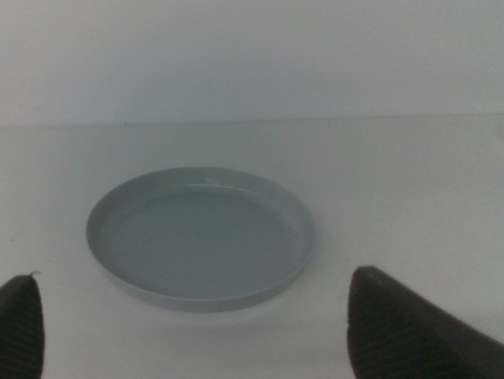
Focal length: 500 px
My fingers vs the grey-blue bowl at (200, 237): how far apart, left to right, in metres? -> Right: 0.014 metres
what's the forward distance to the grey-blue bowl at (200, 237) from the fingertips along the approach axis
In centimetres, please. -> 27.4 centimetres
